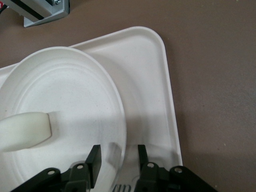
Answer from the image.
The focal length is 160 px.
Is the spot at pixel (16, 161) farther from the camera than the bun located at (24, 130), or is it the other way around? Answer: The spot at pixel (16, 161) is the more distant one.
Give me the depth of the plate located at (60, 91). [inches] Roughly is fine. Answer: Estimated at 8 in.
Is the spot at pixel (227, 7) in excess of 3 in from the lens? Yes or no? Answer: yes
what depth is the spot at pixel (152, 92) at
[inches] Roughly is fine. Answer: The camera is 6 in from the spot at pixel (152, 92).
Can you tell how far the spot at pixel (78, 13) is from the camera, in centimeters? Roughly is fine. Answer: It's about 22 cm away.
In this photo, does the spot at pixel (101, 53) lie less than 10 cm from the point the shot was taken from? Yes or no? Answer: no
